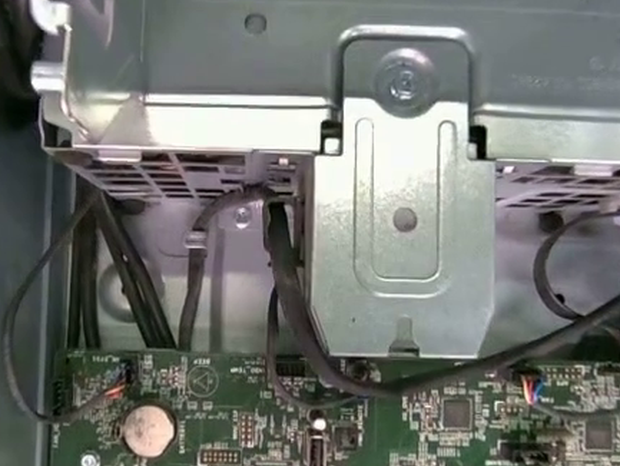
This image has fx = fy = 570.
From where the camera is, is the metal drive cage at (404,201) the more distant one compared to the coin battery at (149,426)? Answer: No.
